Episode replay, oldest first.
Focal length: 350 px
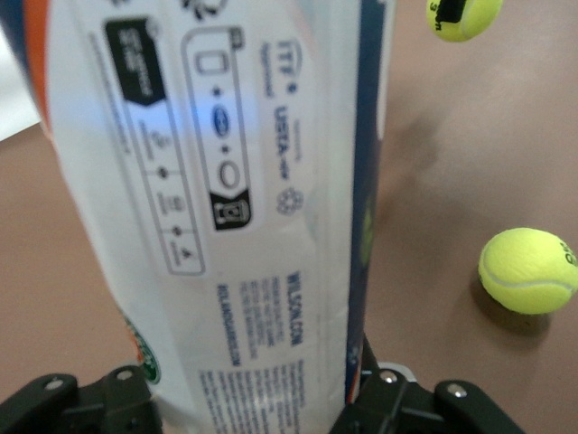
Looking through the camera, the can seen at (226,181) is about 6 cm away.
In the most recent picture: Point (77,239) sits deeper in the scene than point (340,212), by 26 cm.
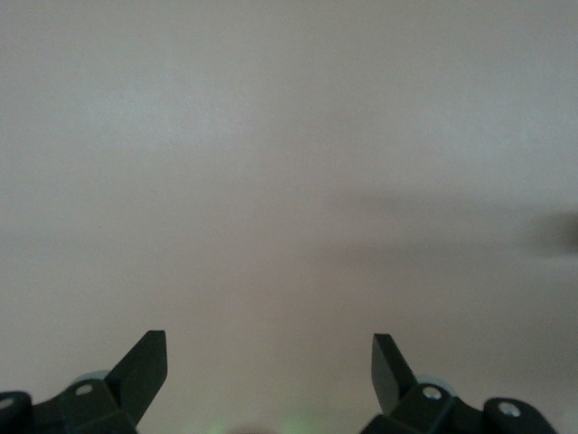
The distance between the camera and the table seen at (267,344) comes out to 66 cm.
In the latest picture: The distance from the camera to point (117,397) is 11 cm.
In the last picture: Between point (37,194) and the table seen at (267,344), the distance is 48 cm.
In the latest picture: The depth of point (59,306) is 64 cm.
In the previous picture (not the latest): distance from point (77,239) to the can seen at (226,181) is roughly 33 cm
